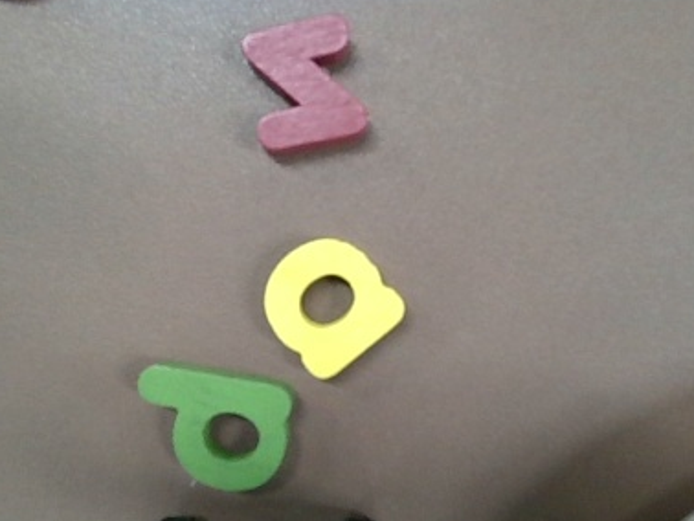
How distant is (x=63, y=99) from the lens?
0.153m

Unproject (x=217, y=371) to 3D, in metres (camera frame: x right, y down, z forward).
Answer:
(-0.028, 0.024, 0.152)

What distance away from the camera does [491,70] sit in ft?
0.500

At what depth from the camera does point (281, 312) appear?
0.146 metres

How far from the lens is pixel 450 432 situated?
6.04 inches

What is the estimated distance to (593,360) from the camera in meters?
0.153

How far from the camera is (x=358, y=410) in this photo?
0.154 metres

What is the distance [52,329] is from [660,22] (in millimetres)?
145

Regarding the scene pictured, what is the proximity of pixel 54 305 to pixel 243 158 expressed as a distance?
0.173ft

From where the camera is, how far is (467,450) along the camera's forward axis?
0.153 meters

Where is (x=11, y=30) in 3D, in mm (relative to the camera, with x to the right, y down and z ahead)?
(-72, -49, 153)

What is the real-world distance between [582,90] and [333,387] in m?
0.082

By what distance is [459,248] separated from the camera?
15.3 centimetres

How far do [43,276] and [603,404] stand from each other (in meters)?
0.125

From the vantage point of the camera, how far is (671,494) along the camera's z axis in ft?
0.501

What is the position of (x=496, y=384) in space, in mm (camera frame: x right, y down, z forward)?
(32, 27, 153)

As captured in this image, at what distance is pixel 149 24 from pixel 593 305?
11.2cm

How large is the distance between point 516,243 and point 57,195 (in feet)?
0.326
